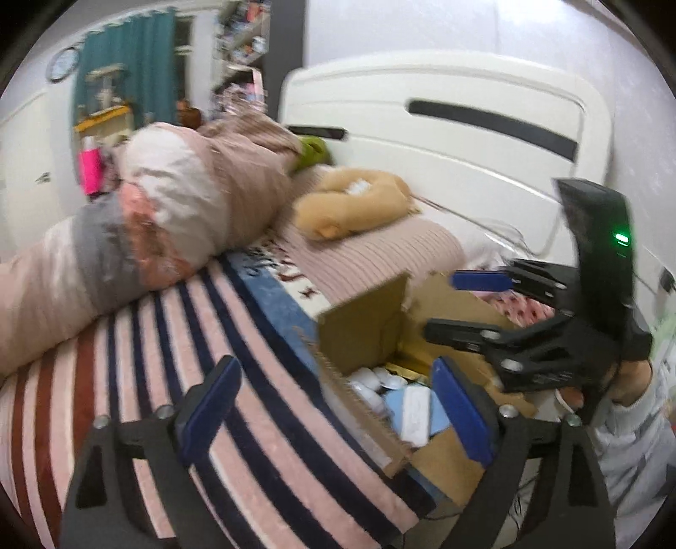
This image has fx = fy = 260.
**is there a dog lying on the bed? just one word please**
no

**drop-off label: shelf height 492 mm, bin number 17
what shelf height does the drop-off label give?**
the label gives a shelf height of 492 mm.

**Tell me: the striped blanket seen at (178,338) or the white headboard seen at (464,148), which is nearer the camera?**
striped blanket

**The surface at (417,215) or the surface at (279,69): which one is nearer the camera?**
surface at (417,215)

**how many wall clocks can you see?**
just one

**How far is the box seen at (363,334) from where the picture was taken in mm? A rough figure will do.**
315

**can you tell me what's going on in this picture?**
a bedroom with an open cardboard box of small items on a striped bed, seen past black and blue gripper fingers, with someone holding another black gripper on the right.

